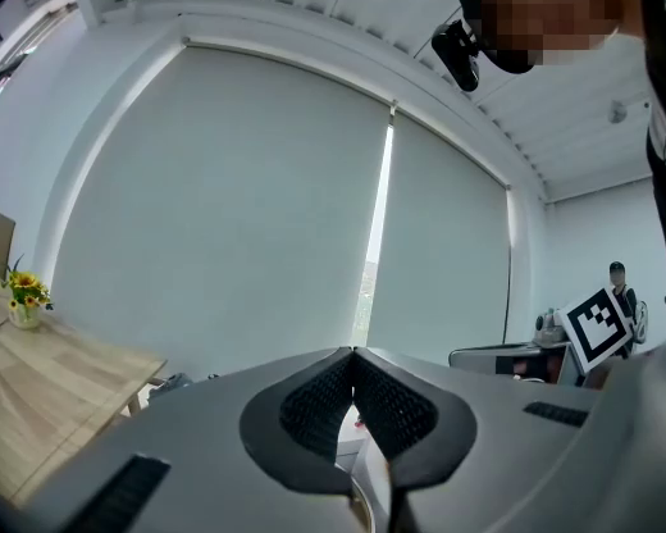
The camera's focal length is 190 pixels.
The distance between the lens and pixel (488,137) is 124 centimetres.
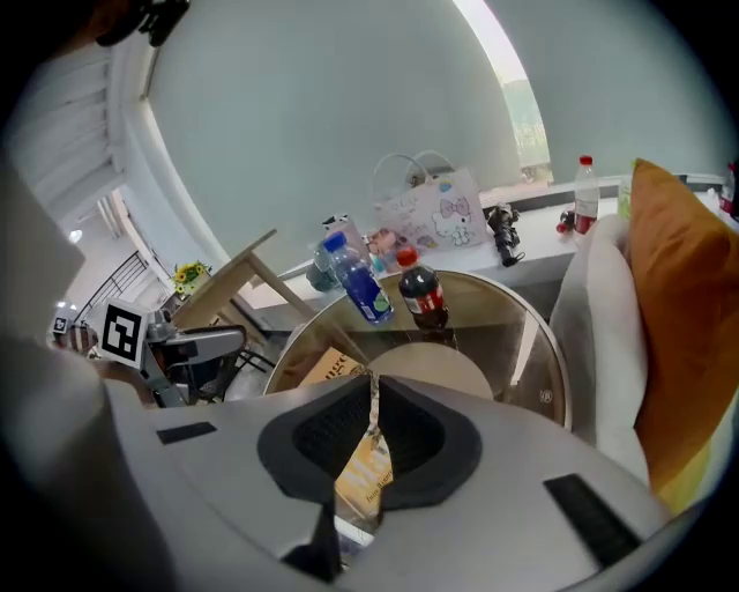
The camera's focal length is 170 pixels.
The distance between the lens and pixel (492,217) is 50 centimetres.
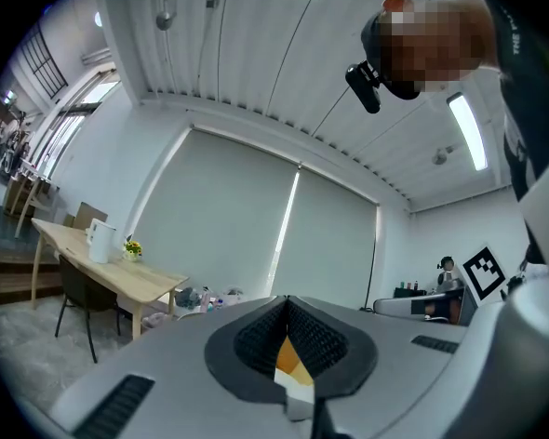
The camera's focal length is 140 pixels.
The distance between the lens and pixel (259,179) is 185 centimetres.
